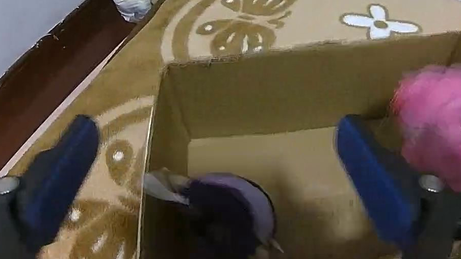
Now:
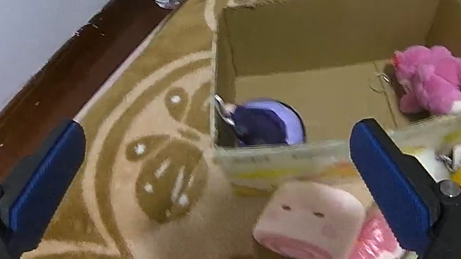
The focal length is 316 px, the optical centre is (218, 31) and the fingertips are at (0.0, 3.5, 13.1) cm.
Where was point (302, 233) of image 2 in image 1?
out of view
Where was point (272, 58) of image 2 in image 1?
[235, 120]
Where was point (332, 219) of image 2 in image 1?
out of view
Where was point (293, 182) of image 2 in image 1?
out of view
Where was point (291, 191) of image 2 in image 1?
out of view
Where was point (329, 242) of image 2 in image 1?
out of view
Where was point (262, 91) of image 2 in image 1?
[223, 160]
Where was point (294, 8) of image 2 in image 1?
[262, 64]
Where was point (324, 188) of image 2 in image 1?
out of view
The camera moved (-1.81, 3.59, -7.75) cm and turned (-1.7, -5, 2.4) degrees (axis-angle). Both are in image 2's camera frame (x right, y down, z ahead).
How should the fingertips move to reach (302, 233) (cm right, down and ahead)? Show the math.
Match in image 1: out of view, so can't triangulate
Estimated depth ≈ 17.8 cm
Right of the camera ≈ 5.8 cm
Down from the camera ≈ 13.9 cm
Offset = (right, down, depth) − fingertips = (5.8, 13.9, 17.8) − (0.0, 3.5, 13.1) = (5.8, 10.4, 4.7) cm
Would the fingertips close on that exact spot? no
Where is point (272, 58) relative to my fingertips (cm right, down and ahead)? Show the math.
Match in image 1: (235, 120)
Lens distortion: small
Without the rotation = (235, 120) rotated by (1.7, 5, -2.4) degrees = (266, 109)
Disparity in y = 109 − 58 = 51 px
Pixels from centre = 109 − 31 = 78 px
Depth = (focal length × move down − pixels from centre × move ahead) / disparity = (316 × 3.59 − 78 × (-7.75)) / 51 = (1134.44 − (-604.5)) / 51 = 1738.94 / 51 = 34.1 cm
Right of the camera = (x − centre x) × depth / focal length = (272 − 218) × 34.1 / 316 = 5.8 cm
Down from the camera = (y − centre y) × depth / focal length = (58 − 31) × 34.1 / 316 = 2.9 cm
Offset = (right, down, depth) − fingertips = (5.8, 2.9, 34.1) − (0.0, 3.5, 13.1) = (5.8, -0.6, 21.0) cm
Would the fingertips close on that exact spot? no
